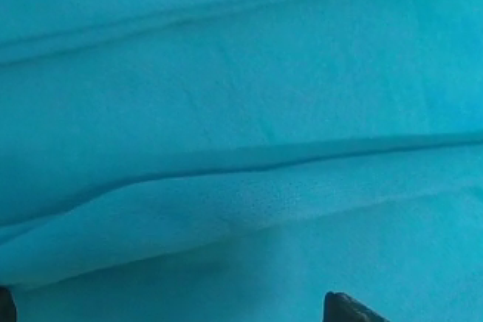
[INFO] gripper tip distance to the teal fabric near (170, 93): 5.7 cm.
